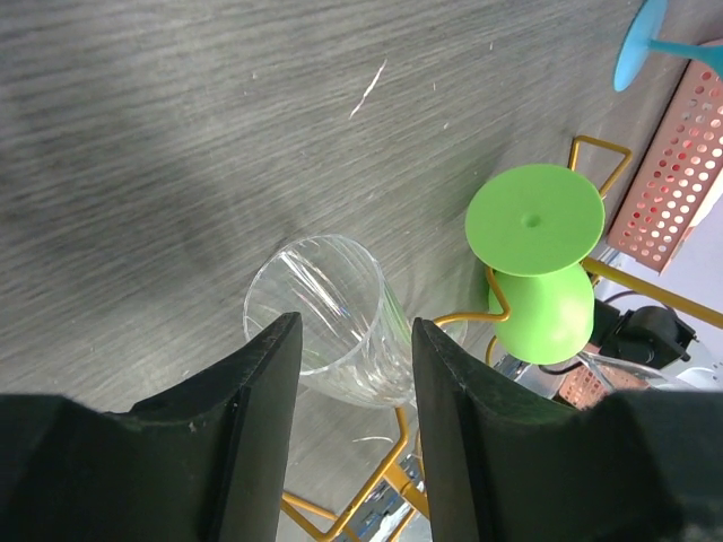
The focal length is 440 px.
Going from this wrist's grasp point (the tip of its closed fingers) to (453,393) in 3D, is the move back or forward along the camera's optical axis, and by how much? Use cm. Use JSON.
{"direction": "back", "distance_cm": 6.7}

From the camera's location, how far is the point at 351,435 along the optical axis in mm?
317

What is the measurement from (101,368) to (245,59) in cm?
10.7

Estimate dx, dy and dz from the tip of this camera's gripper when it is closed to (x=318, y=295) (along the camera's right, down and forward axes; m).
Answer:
(-0.017, -0.007, 0.045)

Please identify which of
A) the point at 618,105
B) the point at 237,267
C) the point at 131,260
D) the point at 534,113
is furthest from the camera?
the point at 618,105

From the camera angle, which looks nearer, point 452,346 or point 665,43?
point 452,346

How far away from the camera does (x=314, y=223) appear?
0.596 ft

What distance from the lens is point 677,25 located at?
409mm

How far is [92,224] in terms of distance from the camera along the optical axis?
11.9cm

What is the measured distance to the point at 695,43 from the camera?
0.488 meters

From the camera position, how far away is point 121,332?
141 mm

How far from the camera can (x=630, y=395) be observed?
0.036 meters

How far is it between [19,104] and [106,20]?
0.027m

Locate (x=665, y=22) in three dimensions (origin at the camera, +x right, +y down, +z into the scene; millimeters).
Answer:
(264, -218, 381)

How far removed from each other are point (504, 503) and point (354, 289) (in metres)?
0.145

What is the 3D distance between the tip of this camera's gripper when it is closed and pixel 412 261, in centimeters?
11.5

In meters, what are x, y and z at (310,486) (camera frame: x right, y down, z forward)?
(-0.036, 0.148, 0.306)

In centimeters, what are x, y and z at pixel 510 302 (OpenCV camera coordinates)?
(11.0, 2.2, 32.8)

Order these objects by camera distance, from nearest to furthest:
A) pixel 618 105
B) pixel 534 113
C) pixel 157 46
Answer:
pixel 157 46 → pixel 534 113 → pixel 618 105

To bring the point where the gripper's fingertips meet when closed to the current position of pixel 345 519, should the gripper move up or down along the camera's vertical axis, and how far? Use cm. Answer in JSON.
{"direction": "down", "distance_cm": 11.5}

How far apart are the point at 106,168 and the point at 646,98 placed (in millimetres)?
524

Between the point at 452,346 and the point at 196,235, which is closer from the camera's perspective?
the point at 452,346

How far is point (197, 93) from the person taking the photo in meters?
0.122

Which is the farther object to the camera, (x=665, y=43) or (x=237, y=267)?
(x=665, y=43)

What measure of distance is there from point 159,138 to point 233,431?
0.088 meters

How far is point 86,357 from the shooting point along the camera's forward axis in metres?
0.136

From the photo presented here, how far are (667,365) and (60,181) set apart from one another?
2.154ft
